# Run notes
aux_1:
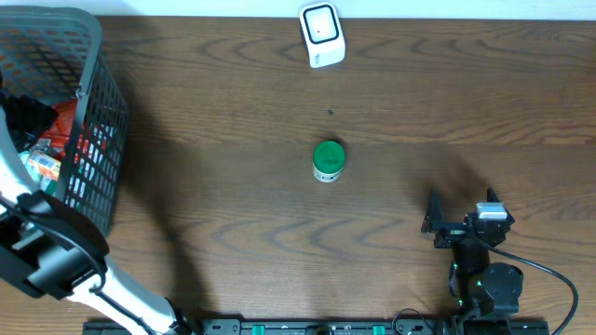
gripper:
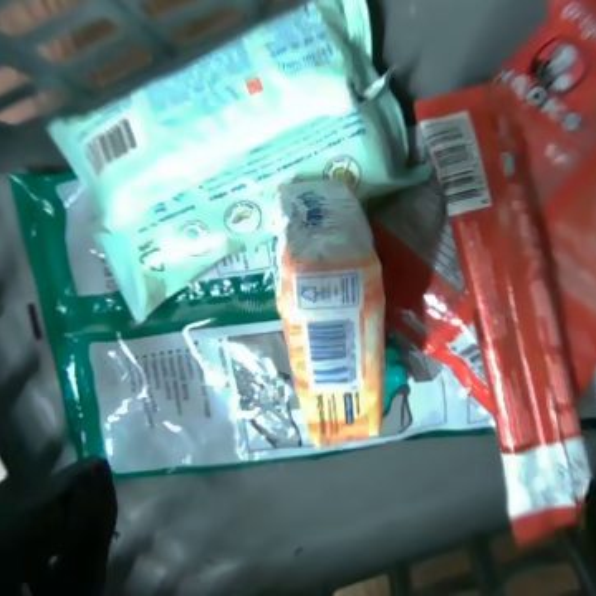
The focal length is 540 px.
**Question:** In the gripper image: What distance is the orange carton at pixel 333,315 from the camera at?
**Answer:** 14.6 centimeters

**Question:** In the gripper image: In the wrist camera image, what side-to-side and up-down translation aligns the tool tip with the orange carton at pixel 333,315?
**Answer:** 0.3 centimeters left; 0.4 centimeters up

